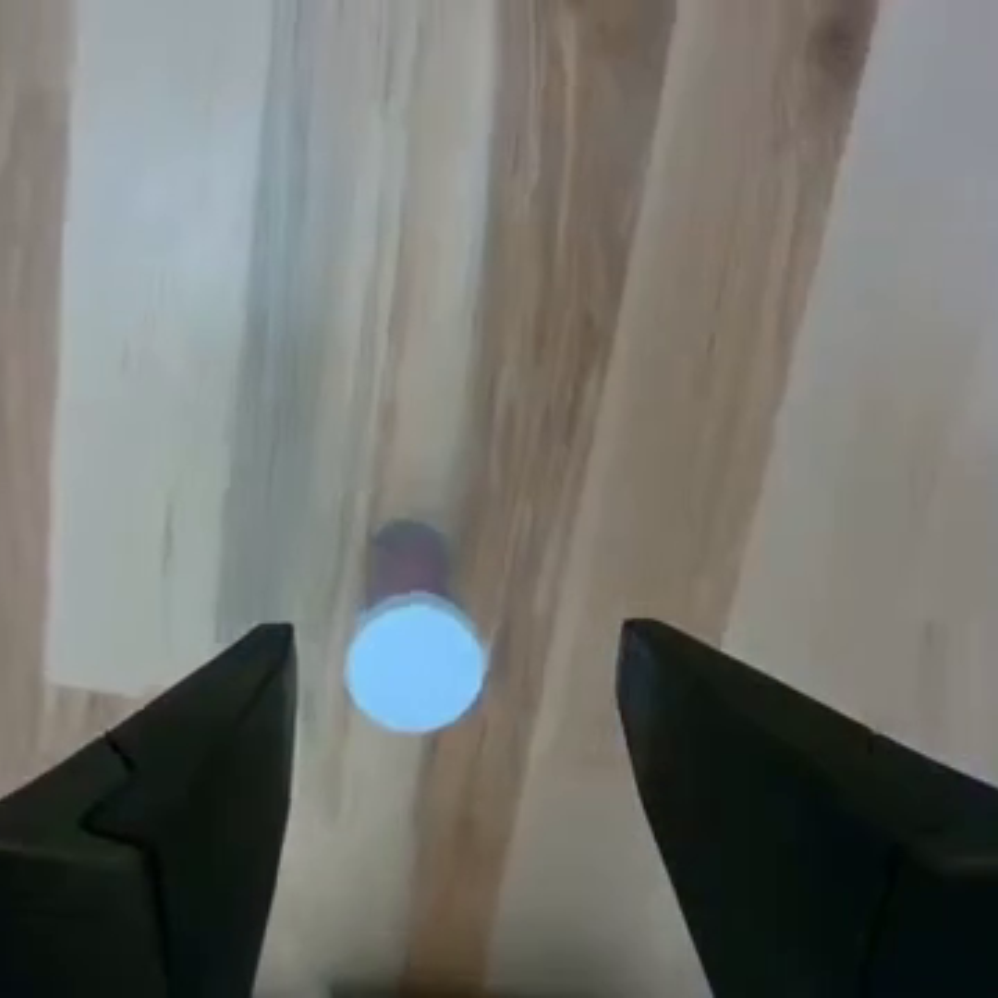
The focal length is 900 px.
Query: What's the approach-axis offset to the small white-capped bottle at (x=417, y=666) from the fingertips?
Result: 5.1 centimeters in the pointing direction.
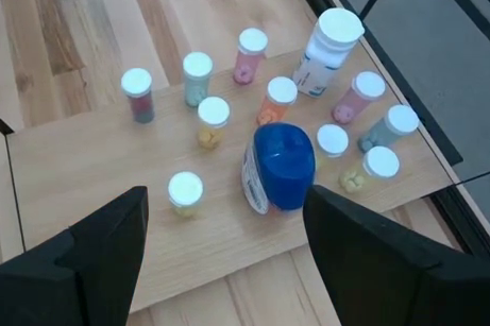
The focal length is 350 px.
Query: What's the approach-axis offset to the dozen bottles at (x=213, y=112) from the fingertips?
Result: 18.7 centimeters in the pointing direction.
